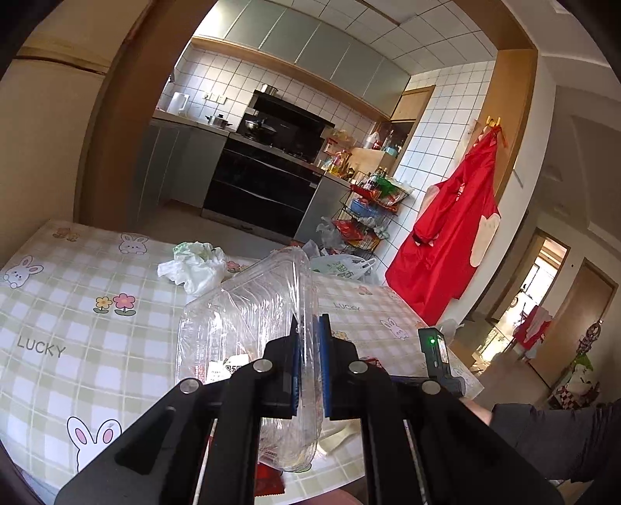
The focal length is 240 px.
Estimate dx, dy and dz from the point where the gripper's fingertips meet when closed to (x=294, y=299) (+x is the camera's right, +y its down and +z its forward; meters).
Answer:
(-0.008, -0.012, 0.001)

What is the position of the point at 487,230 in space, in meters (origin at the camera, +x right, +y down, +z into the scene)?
(0.838, -0.129, 0.889)

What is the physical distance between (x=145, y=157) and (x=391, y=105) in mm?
2323

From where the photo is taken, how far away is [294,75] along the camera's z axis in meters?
1.932

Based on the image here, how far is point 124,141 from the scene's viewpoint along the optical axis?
0.557 m

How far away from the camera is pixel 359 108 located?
7.264 ft

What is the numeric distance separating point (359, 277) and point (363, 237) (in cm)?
40.0

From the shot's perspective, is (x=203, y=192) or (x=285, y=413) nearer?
(x=285, y=413)

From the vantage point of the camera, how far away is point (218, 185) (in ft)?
6.262

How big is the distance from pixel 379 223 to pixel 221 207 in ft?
4.472

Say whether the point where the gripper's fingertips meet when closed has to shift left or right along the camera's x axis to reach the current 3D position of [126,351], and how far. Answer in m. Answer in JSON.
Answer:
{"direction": "left", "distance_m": 0.252}

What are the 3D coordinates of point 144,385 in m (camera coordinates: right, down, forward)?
(-0.206, 0.160, 0.216)

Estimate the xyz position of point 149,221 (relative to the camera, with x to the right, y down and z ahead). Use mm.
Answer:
(-1142, -264, 1427)

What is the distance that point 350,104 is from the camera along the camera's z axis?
2.191 meters

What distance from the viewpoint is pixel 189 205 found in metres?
1.956

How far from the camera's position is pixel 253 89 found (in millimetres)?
2005

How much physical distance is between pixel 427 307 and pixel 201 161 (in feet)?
6.389

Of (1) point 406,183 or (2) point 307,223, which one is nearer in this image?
(1) point 406,183

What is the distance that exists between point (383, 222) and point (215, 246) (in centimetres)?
126.5

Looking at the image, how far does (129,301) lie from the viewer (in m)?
0.317

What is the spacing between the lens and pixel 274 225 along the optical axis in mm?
2208

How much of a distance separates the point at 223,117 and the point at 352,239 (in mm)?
1828

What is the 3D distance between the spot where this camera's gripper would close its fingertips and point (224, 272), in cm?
33.1

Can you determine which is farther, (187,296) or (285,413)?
(187,296)

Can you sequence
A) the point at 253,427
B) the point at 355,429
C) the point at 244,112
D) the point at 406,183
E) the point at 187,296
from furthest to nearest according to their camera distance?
the point at 244,112 > the point at 406,183 > the point at 187,296 > the point at 355,429 > the point at 253,427

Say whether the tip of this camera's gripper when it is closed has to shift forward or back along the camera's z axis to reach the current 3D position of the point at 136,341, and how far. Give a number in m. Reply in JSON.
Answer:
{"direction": "forward", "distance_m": 0.134}

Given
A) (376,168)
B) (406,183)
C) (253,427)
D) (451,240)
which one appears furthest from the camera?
(376,168)
